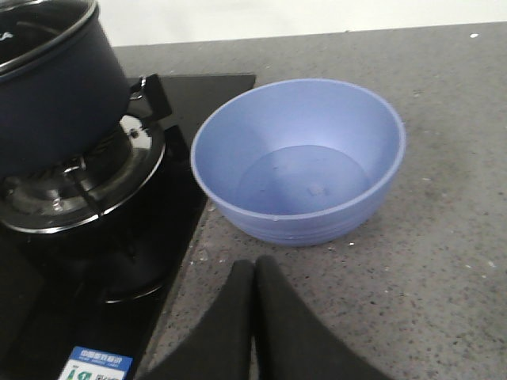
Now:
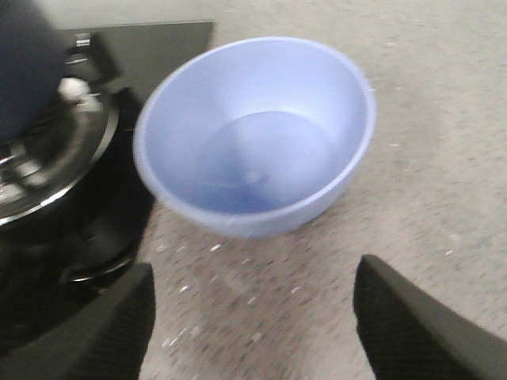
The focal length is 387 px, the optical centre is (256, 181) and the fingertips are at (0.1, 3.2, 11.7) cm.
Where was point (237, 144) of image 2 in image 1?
[276, 169]
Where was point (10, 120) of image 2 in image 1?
[82, 136]
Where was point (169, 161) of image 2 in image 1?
[214, 178]
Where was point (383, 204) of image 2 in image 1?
[416, 230]
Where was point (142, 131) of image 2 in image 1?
[194, 147]
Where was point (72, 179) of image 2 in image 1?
[124, 197]
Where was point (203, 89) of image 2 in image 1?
[247, 120]
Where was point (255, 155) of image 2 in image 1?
[292, 178]
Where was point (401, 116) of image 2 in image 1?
[430, 155]
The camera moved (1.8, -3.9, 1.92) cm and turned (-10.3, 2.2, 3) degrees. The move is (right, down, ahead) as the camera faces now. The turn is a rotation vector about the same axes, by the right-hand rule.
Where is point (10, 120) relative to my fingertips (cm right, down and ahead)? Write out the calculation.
In image 1: (82, 136)
Lens distortion: small
Corrected for the turn = (82, 136) rotated by (10.3, -2.2, -3) degrees = (53, 72)
Disparity in y = 72 - 120 = -48 px
Pixels from centre = 72 - 181 = -109 px
Depth = (focal length · move down - pixels from centre · move ahead) / disparity = (387 · (-3.9) - (-109) · 1.92) / (-48) = (-1509.3 - (-209.28)) / (-48) = -1300.02 / (-48) = 27.1 cm
Right of the camera ≈ -17.0 cm
Down from the camera ≈ -4.2 cm
From the fingertips = (right, down, depth) - fingertips = (-17.0, -4.2, 27.1) - (0.1, 3.2, 11.7) = (-17.1, -7.4, 15.4) cm
Would closing now pinch that exact spot? no
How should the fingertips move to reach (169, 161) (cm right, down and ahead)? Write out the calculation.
In image 1: (214, 178)
Lens distortion: small
Corrected for the turn = (214, 178) rotated by (10.3, -2.2, -3) degrees = (196, 110)
Disparity in y = 110 - 161 = -51 px
Pixels from centre = 110 - 181 = -71 px
Depth = (focal length · move down - pixels from centre · move ahead) / disparity = (387 · (-3.9) - (-71) · 1.92) / (-51) = (-1509.3 - (-136.32)) / (-51) = -1372.98 / (-51) = 26.9 cm
Right of the camera = (x - centre x) · depth / focal length = (169 - 256) · 26.9 / 387 = -6.0 cm
Down from the camera = (y - centre y) · depth / focal length = (161 - 181) · 26.9 / 387 = -1.4 cm
From the fingertips = (right, down, depth) - fingertips = (-6.0, -1.4, 26.9) - (0.1, 3.2, 11.7) = (-6.1, -4.6, 15.2) cm
Would closing now pinch that exact spot? no
